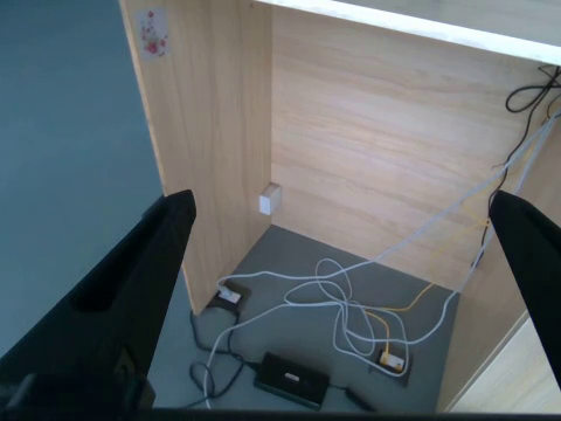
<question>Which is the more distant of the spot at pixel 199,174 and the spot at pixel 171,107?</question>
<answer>spot at pixel 199,174</answer>
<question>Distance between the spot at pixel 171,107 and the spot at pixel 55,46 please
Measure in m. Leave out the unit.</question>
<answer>1.963</answer>
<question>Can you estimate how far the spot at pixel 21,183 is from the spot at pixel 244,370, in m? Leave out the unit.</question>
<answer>1.240</answer>
